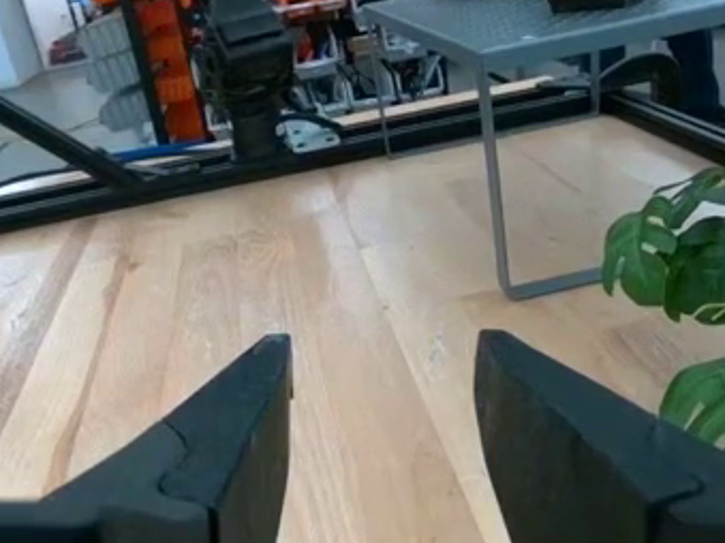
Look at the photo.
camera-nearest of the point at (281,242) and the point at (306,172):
the point at (281,242)
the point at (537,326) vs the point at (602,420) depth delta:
336 millimetres
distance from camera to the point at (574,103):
731 millimetres
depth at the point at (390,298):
462 millimetres
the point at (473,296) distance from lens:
450 millimetres
